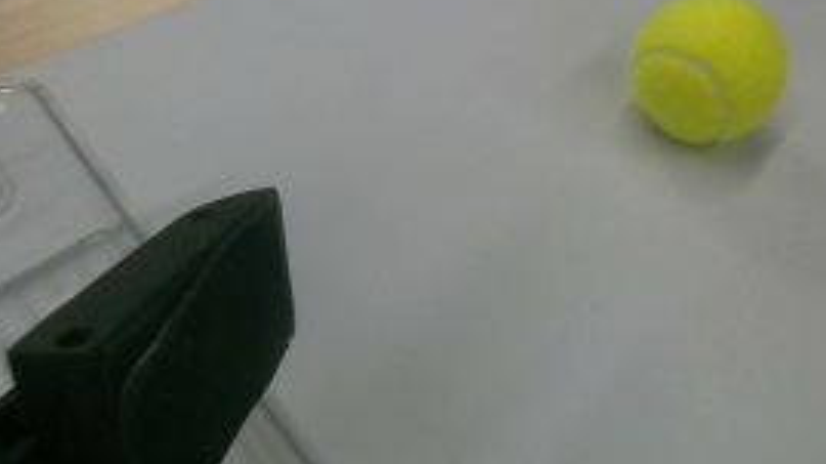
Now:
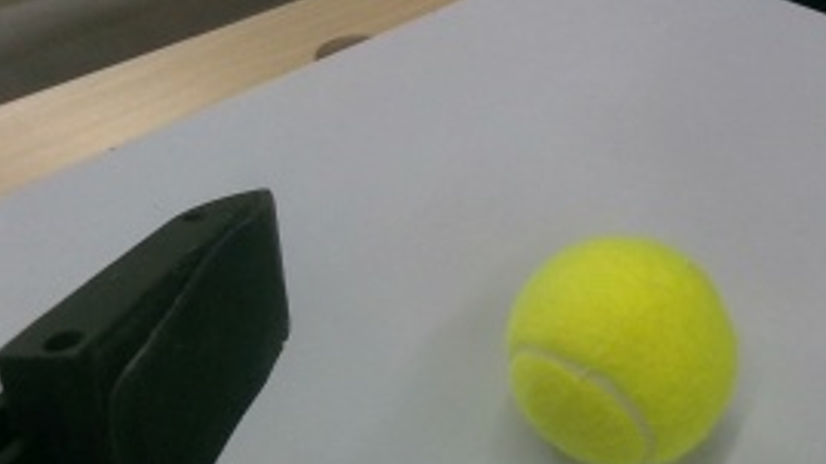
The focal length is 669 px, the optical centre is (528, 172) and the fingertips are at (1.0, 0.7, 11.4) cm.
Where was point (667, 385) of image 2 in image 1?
[741, 71]
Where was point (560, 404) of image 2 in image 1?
[670, 85]
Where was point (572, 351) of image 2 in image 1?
[681, 49]
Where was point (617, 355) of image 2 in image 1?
[710, 49]
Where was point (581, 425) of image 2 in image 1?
[683, 98]
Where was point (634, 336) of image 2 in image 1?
[722, 38]
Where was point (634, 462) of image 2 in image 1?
[713, 128]
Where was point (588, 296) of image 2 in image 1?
[692, 16]
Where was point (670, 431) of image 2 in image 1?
[740, 105]
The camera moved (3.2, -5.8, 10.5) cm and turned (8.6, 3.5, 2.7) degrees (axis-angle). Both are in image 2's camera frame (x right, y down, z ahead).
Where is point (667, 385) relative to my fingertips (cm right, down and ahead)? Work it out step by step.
In image 1: (741, 71)
Lens distortion: small
With the camera's turn undone = (741, 71) rotated by (-8.6, -3.5, -2.7) degrees = (692, 164)
Disparity in y = 164 - 385 = -221 px
Pixels from centre = 164 - 172 = -8 px
Depth = (focal length * move down - pixels from centre * move ahead) / disparity = (669 * (-5.8) - (-8) * 10.5) / (-221) = (-3880.2 - (-84)) / (-221) = -3796.2 / (-221) = 17.2 cm
Right of the camera = (x - centre x) * depth / focal length = (667 - 528) * 17.2 / 669 = 3.6 cm
Down from the camera = (y - centre y) * depth / focal length = (385 - 172) * 17.2 / 669 = 5.5 cm
From the fingertips = (right, down, depth) - fingertips = (3.6, 5.5, 17.2) - (1.0, 0.7, 11.4) = (2.6, 4.8, 5.8) cm
If I closed now, would that point be between the fingertips? no
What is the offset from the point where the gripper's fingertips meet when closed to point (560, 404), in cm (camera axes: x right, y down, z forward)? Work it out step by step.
In image 1: (670, 85)
Lens distortion: small
With the camera's turn undone = (670, 85) rotated by (-8.6, -3.5, -2.7) degrees = (625, 181)
Disparity in y = 181 - 404 = -223 px
Pixels from centre = 181 - 172 = 9 px
Depth = (focal length * move down - pixels from centre * move ahead) / disparity = (669 * (-5.8) - 9 * 10.5) / (-223) = (-3880.2 - 94.5) / (-223) = -3974.7 / (-223) = 17.8 cm
Right of the camera = (x - centre x) * depth / focal length = (560 - 528) * 17.8 / 669 = 0.9 cm
Down from the camera = (y - centre y) * depth / focal length = (404 - 172) * 17.8 / 669 = 6.2 cm
From the fingertips = (right, down, depth) - fingertips = (0.9, 6.2, 17.8) - (1.0, 0.7, 11.4) = (-0.1, 5.5, 6.4) cm
If I closed now, would that point be between the fingertips? no
